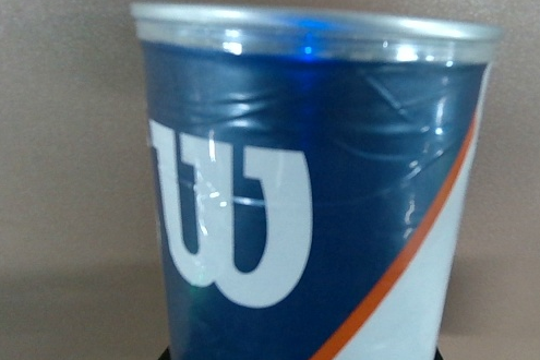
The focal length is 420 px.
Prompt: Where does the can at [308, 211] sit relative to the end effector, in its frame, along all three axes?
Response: 0.5 centimeters to the right, 6.3 centimeters up, 6.7 centimeters back.

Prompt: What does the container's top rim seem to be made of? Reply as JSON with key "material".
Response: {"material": "metal"}

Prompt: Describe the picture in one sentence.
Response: A slightly blurry close-up shows a cylindrical container with a shiny silver rim and a dark blue wrapper bearing a large white W, an orange diagonal stripe and a white area, against a plain brownish background.

